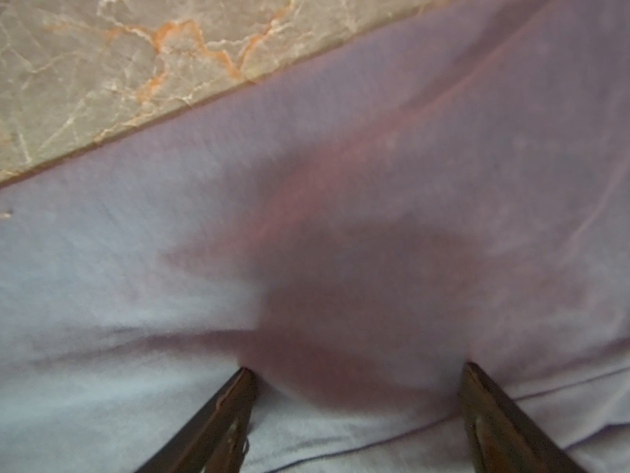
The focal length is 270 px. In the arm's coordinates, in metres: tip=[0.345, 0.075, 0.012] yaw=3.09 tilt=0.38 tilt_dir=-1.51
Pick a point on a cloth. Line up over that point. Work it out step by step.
Cloth: at (467, 191)
Going straight down, the gripper lands at: (351, 377)
Error right in the image ≈ 0.040 m
Error up in the image ≈ 0.063 m
Image right, in the arm's axes = (cos(yaw), sin(yaw)) = (cos(3.09), sin(3.09)) = (-0.999, 0.052)
Image up, in the arm's axes = (-sin(yaw), cos(yaw)) = (-0.052, -0.999)
Move = error right × image right + error up × image up = 0.040 × (-0.999, 0.052) + 0.063 × (-0.052, -0.999) = (-0.043, -0.061) m
Target = tip + move = (0.345, 0.075) + (-0.043, -0.061) = (0.302, 0.014) m
Distance to move = √((-0.043)² + (-0.061)²) = 0.075 m
Already lined up (within 0.02 m)? 0.075 ≥ 0.02, so no
